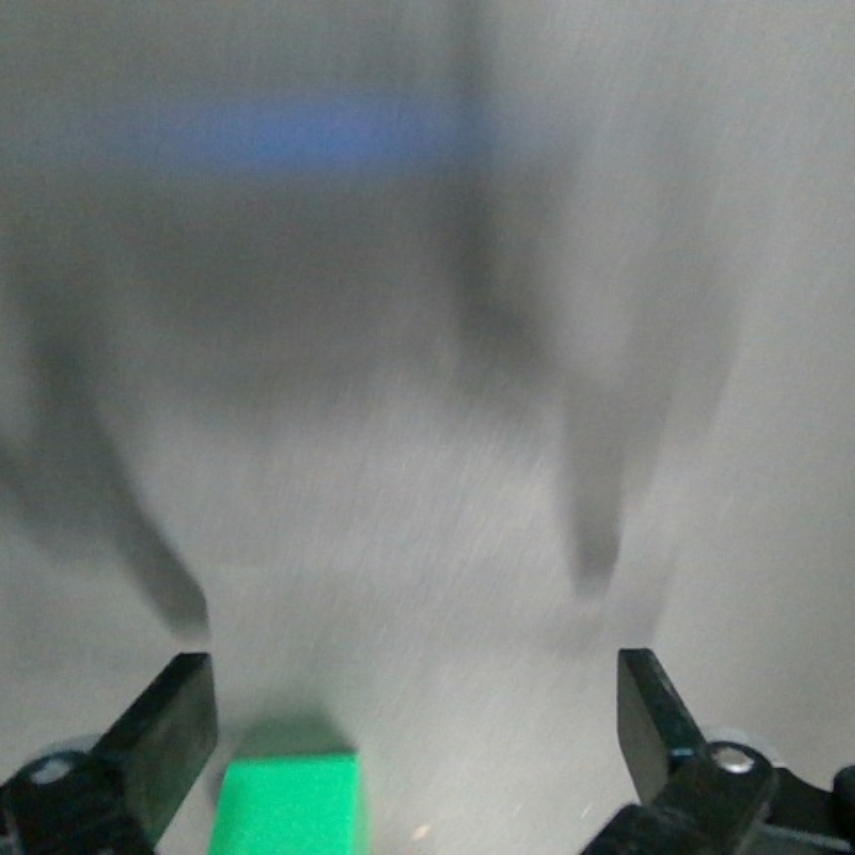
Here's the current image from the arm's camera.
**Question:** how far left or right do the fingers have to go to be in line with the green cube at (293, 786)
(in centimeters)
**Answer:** About 3.1 cm left.

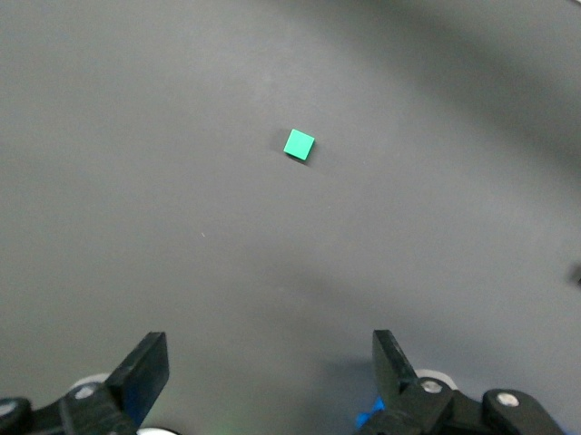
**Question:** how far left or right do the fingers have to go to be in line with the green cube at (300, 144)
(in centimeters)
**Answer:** About 2.0 cm right.

